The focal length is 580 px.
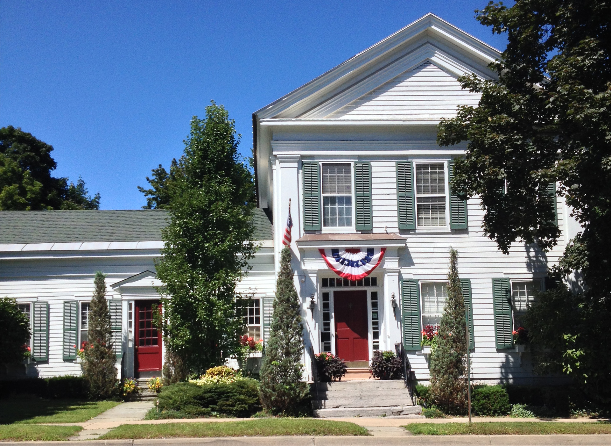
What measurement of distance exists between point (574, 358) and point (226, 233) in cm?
873

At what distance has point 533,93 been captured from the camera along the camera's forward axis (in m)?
12.6

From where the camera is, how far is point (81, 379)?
16.2 m

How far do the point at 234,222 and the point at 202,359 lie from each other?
3.52 metres

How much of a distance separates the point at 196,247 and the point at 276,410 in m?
4.52

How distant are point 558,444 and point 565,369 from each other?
131 inches

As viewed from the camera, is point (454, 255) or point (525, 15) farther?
point (454, 255)

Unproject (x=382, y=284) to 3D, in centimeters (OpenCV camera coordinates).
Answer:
(206, 164, 1556)

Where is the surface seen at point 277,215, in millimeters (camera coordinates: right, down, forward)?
(-742, -202, 15641)

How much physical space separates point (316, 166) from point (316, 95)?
1981 millimetres

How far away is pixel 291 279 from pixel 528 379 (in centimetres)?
695

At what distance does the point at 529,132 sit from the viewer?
12500 mm

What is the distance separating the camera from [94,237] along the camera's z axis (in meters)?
18.6

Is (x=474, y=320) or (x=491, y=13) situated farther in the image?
(x=474, y=320)

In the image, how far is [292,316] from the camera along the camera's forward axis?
43.8 ft

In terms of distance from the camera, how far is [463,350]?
1391 centimetres

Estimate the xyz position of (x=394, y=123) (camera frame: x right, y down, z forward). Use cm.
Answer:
(239, -268, 1562)

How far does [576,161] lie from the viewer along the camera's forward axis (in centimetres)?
1119

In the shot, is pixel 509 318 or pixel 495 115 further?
pixel 509 318

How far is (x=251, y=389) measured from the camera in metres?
13.2

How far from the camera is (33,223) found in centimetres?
2014
